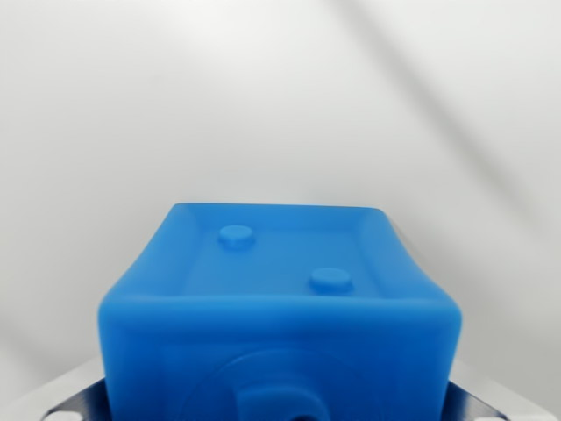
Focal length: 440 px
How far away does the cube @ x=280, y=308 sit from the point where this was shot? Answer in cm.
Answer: 6.9
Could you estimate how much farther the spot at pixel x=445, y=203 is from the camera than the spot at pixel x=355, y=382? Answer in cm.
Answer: 3.7
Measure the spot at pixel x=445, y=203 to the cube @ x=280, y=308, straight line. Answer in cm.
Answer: 6.0
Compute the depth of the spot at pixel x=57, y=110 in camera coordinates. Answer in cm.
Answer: 10.2
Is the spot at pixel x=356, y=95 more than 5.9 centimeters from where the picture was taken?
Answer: yes
